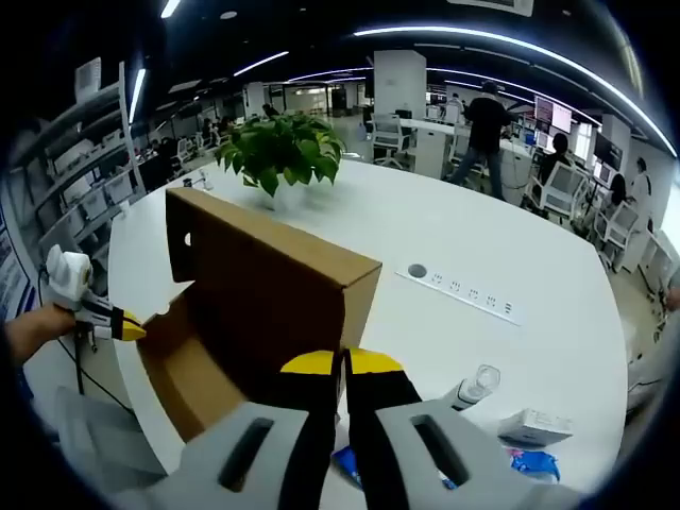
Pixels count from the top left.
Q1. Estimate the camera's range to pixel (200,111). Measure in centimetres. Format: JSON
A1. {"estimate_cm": 446.1}

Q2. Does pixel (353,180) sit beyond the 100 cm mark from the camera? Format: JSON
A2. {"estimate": false}

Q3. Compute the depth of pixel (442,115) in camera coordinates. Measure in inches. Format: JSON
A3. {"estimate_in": 163.8}

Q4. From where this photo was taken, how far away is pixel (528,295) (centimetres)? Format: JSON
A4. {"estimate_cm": 35.7}

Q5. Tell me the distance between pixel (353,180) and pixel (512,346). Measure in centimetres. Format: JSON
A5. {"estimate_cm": 77.6}

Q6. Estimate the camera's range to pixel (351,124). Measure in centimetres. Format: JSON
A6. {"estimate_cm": 479.3}

